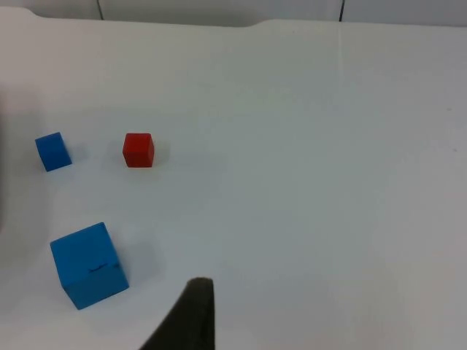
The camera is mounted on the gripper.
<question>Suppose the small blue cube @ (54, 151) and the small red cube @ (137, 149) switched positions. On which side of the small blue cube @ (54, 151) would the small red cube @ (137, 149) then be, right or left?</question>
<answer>left</answer>
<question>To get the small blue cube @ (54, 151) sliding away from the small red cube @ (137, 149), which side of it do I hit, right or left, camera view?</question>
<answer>right</answer>
